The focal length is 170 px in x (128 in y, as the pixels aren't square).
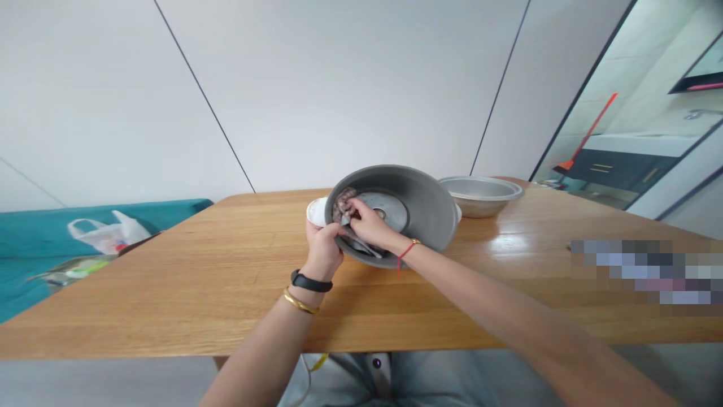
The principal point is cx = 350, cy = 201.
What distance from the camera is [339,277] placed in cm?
38.9

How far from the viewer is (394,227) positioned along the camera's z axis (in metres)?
0.403

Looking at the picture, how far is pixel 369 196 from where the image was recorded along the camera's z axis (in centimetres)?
40.5

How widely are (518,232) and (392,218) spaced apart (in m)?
0.401

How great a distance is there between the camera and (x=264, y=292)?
1.176ft

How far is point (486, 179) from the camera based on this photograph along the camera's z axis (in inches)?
22.80

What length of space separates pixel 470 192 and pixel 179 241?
101.2 centimetres

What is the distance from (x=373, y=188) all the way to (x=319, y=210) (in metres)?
0.176

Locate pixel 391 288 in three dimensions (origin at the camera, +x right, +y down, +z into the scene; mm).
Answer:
(80, 224, 339)

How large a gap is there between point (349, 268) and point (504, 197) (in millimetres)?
475

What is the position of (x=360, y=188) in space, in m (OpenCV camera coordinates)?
(0.024, -0.042, 0.423)

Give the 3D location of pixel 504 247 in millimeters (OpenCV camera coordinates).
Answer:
(381, 152, 430)

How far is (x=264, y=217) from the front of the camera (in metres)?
0.745

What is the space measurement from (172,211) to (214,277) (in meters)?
0.863

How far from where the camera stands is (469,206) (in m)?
0.524

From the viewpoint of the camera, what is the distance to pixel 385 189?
42.7 cm

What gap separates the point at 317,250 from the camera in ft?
0.835

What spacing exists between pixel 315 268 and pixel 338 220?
0.338 ft
